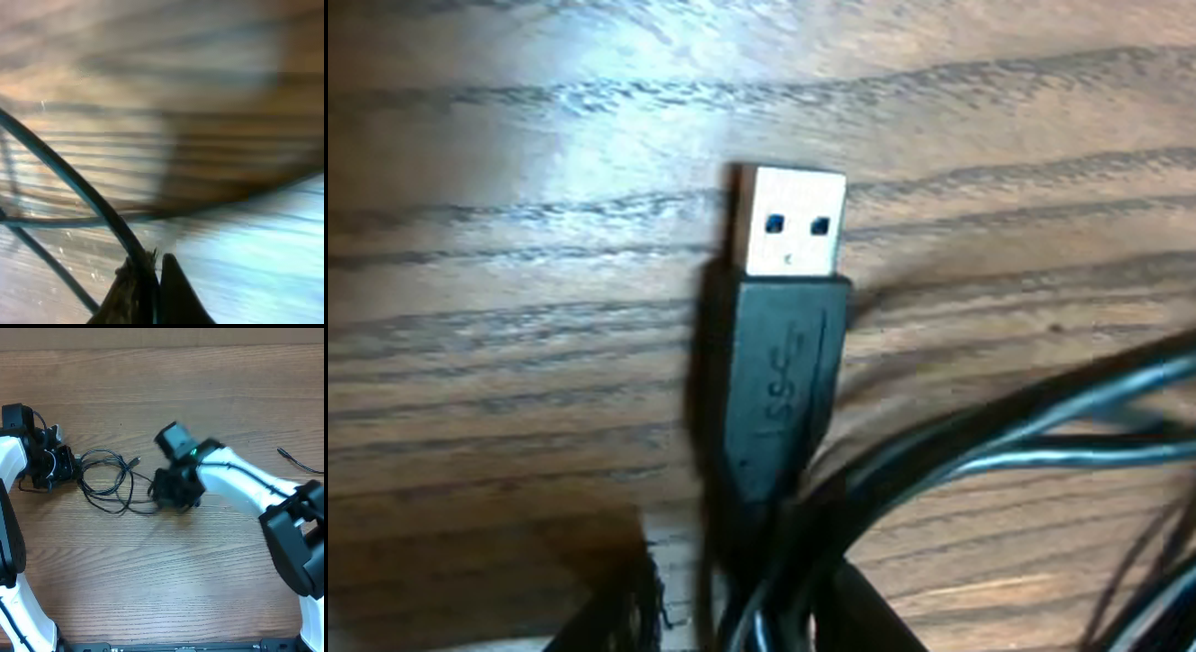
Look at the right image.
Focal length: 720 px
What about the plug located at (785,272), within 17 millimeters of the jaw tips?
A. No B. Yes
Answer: A
